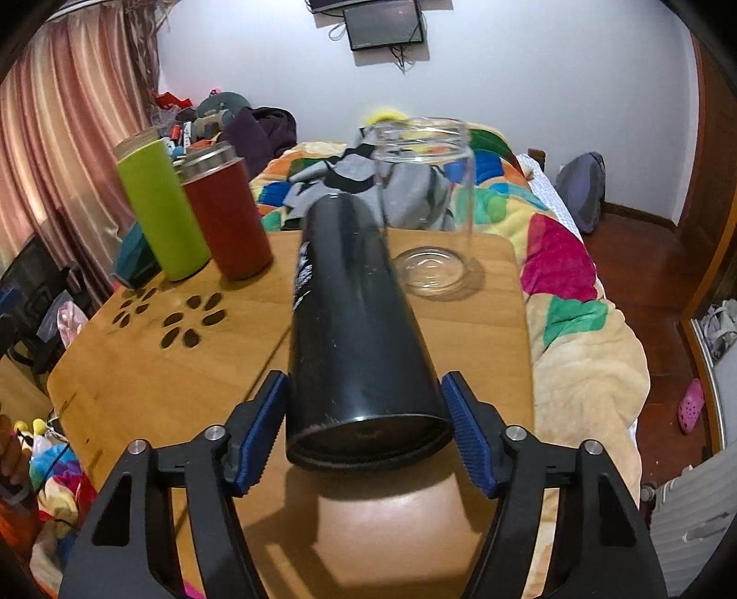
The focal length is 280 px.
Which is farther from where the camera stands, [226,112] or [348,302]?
[226,112]

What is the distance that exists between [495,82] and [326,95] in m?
0.967

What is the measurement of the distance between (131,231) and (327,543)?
0.411 m

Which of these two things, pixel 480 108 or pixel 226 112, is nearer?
pixel 480 108

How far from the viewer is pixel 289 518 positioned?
0.101 meters

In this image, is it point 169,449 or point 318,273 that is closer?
point 169,449

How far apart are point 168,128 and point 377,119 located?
58.76 inches

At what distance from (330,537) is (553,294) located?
0.365 m

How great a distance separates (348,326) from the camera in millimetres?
109

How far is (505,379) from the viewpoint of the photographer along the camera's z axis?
140 millimetres

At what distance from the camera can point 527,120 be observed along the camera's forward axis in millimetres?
1119

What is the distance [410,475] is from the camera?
113 millimetres

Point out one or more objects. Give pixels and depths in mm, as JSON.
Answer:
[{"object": "wooden table", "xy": [152, 368], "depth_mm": 183}, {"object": "black cup", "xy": [354, 332], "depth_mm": 106}]

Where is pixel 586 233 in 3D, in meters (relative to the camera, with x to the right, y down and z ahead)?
(1.235, -0.402, 1.173)

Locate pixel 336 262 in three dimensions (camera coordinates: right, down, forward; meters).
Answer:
(-0.013, -0.021, 0.139)

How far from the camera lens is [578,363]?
233mm

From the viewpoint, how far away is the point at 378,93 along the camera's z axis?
4.185 feet

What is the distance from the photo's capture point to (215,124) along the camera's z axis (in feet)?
4.482
